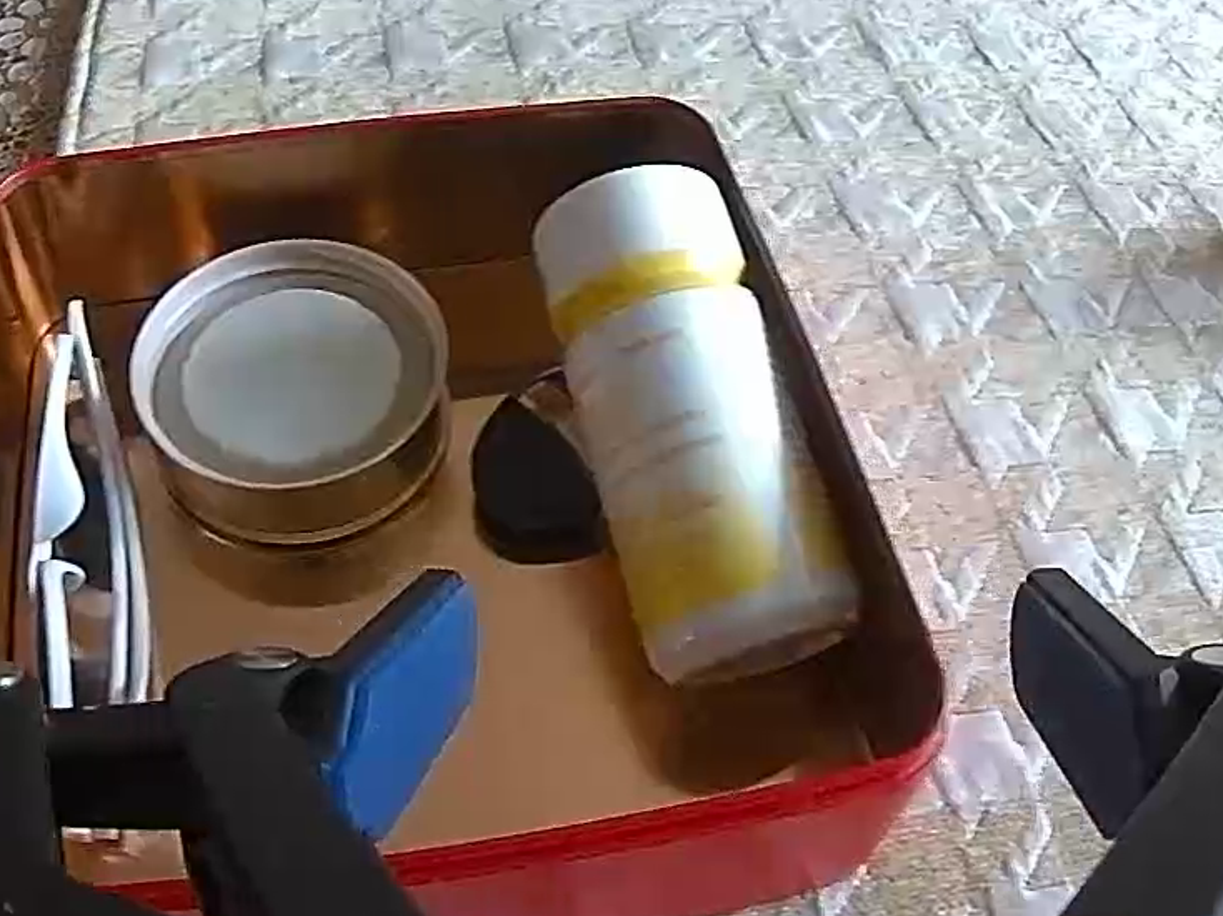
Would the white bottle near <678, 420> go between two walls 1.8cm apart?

no

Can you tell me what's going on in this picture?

A gripper is reaching over a red tin that holds a white and yellow bottle, a round jar lid, a black object and some white plastic items, all on a patterned woven surface.

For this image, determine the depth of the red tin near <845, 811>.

19.7cm from the camera.

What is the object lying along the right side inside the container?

A white and yellow bottle

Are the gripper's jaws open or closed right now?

The gripper is open.

